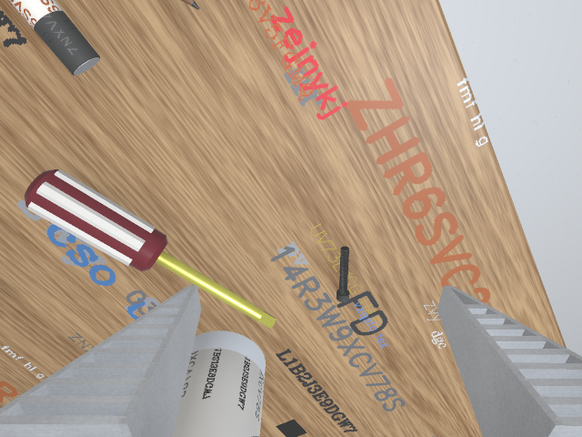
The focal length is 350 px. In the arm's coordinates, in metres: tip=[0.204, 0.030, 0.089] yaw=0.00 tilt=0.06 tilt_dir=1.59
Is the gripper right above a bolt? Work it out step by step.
Bolt: pixel (344, 276)
Going straight down, the gripper lands at: (310, 212)
Gap right in the picture ≈ 0.020 m
Gap up in the picture ≈ -0.039 m
Picture right, in the arm's axes = (cos(yaw), sin(yaw)) = (cos(0.00), sin(0.00)) = (1.000, 0.000)
Picture up, in the arm's axes = (-sin(yaw), cos(yaw)) = (0.000, 1.000)
Move = gap right × picture right + gap up × picture up = 0.020 × (1.000, 0.000) + (-0.039) × (0.000, 1.000) = (0.020, -0.039) m
Goal = tip + move = (0.204, 0.030) + (0.020, -0.039) = (0.224, -0.009) m
Length of the move = √(0.020² + (-0.039)²) = 0.044 m
Lined up (within 0.02 m)? 0.044 ≥ 0.02, so no
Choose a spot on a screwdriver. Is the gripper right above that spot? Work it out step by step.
Screwdriver: pixel (119, 233)
Going straight down, the gripper lands at: (310, 212)
Gap right in the picture ≈ -0.096 m
Gap up in the picture ≈ -0.001 m
Picture right, in the arm's axes = (cos(yaw), sin(yaw)) = (cos(0.00), sin(0.00)) = (1.000, 0.000)
Picture up, in the arm's axes = (-sin(yaw), cos(yaw)) = (0.000, 1.000)
Move = gap right × picture right + gap up × picture up = -0.096 × (1.000, 0.000) + (-0.001) × (0.000, 1.000) = (-0.096, -0.001) m
Goal = tip + move = (0.204, 0.030) + (-0.096, -0.001) = (0.108, 0.029) m
Length of the move = √((-0.096)² + (-0.001)²) = 0.096 m
Lined up (within 0.02 m)? 0.096 ≥ 0.02, so no
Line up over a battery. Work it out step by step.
Battery: pixel (58, 34)
Going straight down, the gripper lands at: (310, 212)
Gap right in the picture ≈ -0.105 m
Gap up in the picture ≈ 0.087 m
Picture right, in the arm's axes = (cos(yaw), sin(yaw)) = (cos(0.00), sin(0.00)) = (1.000, 0.000)
Picture up, in the arm's axes = (-sin(yaw), cos(yaw)) = (0.000, 1.000)
Move = gap right × picture right + gap up × picture up = -0.105 × (1.000, 0.000) + 0.087 × (0.000, 1.000) = (-0.105, 0.087) m
Goal = tip + move = (0.204, 0.030) + (-0.105, 0.087) = (0.099, 0.117) m
Length of the move = √((-0.105)² + 0.087²) = 0.136 m
Lined up before moving (within 0.02 m)? 0.136 ≥ 0.02, so no
